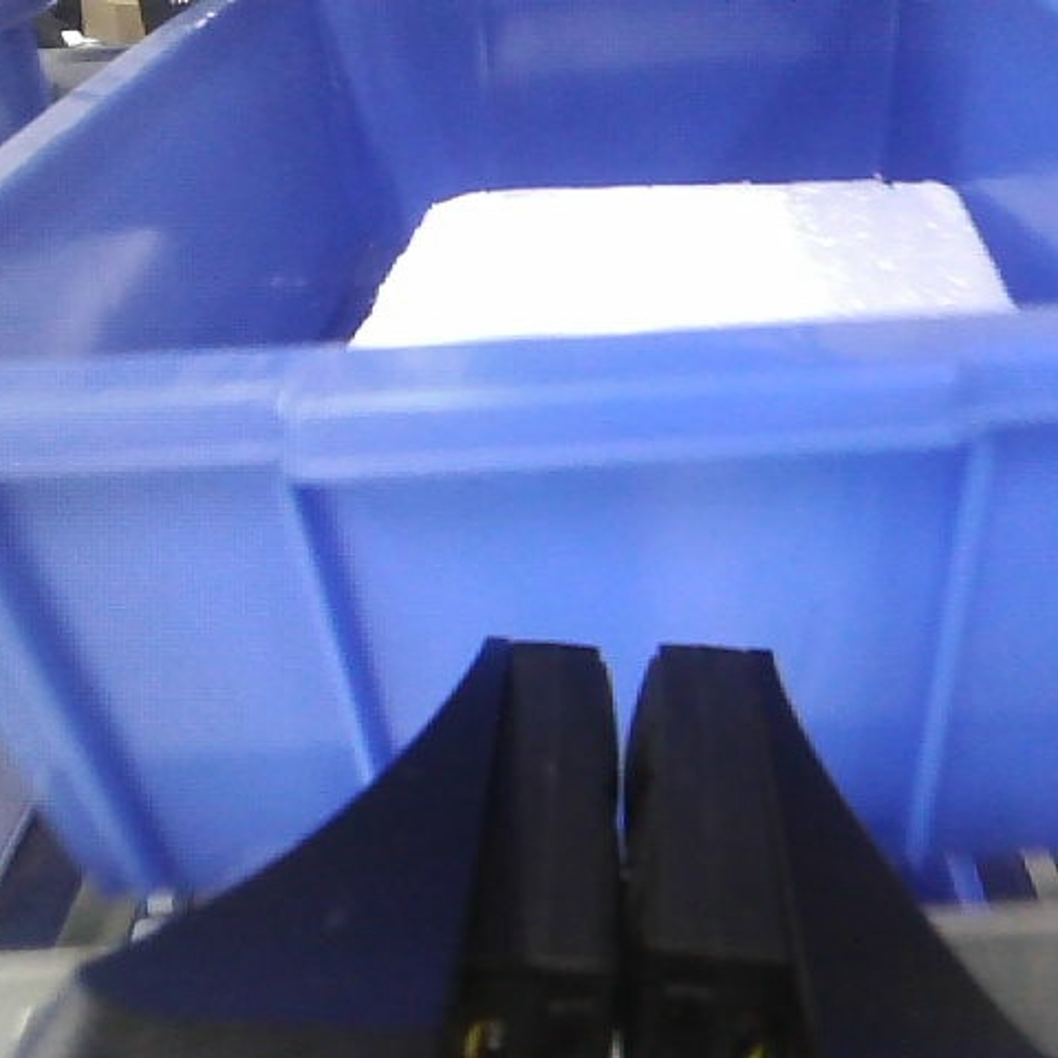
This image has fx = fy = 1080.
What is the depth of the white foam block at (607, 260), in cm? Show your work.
True size ≈ 25.7 cm
Edges: (389, 273), (978, 238)
Size in the image = √((978 - 389)² + (273 - 238)²) = 590 px
Depth = focal length · true size / size in the image = 1080 · 25.7 / 590 = 47.0 cm
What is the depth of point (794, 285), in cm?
44.5
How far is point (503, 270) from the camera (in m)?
0.471
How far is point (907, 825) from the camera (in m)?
0.288
